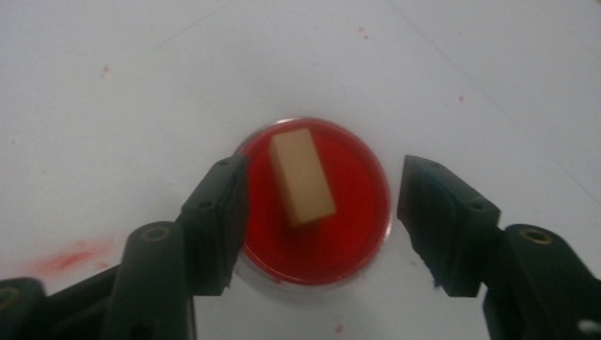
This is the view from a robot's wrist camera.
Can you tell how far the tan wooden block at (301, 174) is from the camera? Approx. 0.116 meters
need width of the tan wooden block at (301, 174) Approx. 0.017 meters
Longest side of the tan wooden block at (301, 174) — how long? Approx. 0.035 meters
